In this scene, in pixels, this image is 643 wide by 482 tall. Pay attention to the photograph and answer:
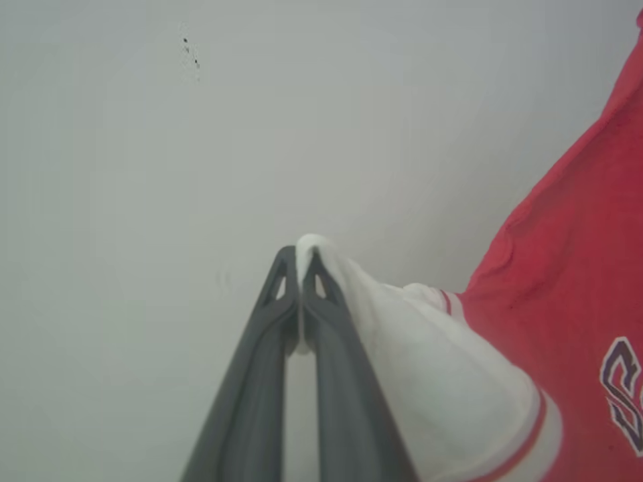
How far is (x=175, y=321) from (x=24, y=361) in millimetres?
187

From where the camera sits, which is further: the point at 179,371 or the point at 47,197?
the point at 179,371

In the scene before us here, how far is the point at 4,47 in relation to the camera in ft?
1.178

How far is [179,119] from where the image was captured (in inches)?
15.31

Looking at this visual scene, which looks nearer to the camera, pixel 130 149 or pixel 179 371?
pixel 130 149

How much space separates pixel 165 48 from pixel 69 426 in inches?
20.04

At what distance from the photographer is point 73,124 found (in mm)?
367

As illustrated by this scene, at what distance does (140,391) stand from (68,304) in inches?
5.85

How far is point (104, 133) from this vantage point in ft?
1.208

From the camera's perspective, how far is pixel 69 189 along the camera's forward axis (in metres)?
0.364

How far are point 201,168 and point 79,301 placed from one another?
0.222 meters

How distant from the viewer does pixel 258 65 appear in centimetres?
42.3

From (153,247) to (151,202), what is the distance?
0.056 m

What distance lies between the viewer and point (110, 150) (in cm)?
36.7

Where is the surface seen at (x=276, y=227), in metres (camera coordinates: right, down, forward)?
(-0.061, -0.019, 0.456)

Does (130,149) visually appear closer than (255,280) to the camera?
Yes

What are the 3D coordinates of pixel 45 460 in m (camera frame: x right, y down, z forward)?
(-0.373, 0.298, 0.423)

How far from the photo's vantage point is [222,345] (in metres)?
0.447

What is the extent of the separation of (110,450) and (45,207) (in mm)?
339

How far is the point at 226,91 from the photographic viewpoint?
16.25 inches

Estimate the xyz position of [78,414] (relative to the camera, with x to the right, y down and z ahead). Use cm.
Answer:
(-32.0, 23.1, 42.1)
